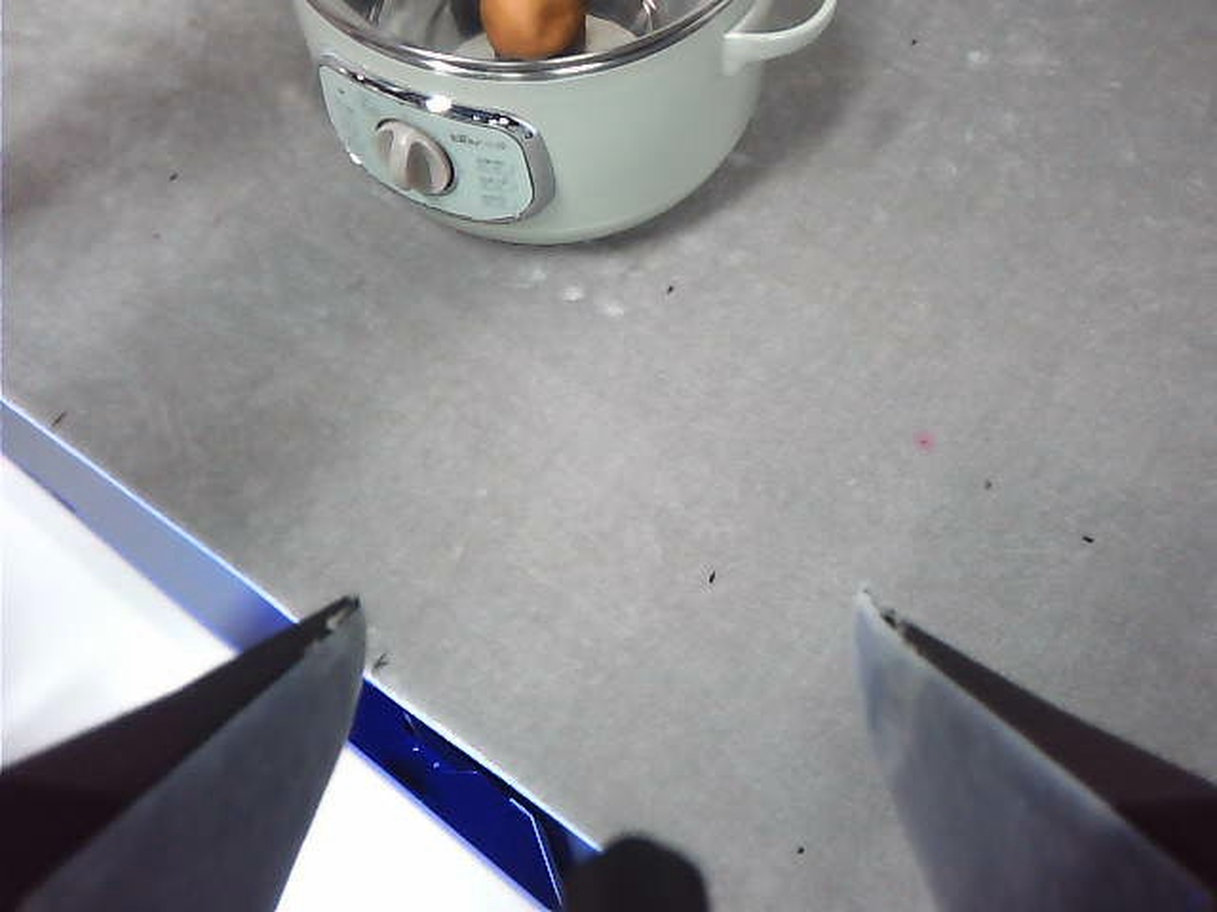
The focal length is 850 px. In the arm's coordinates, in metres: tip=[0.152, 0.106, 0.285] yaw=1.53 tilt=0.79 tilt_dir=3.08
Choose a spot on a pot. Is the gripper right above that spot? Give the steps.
Pot: at (573, 171)
Where the gripper would land: (606, 758)
Offset right in the picture ≈ -0.021 m
Offset up in the picture ≈ 0.260 m
Picture right, in the arm's axes = (cos(yaw), sin(yaw)) = (cos(1.53), sin(1.53)) = (0.041, 0.999)
Picture up, in the arm's axes = (-sin(yaw), cos(yaw)) = (-0.999, 0.041)
Move = offset right × picture right + offset up × picture up = -0.021 × (0.041, 0.999) + 0.260 × (-0.999, 0.041) = (-0.261, -0.010) m
New position = tip + move = (0.152, 0.106) + (-0.261, -0.010) = (-0.109, 0.096) m
Distance to move = √((-0.261)² + (-0.010)²) = 0.261 m
Lined up (within 0.02 m)? 0.261 ≥ 0.02, so no
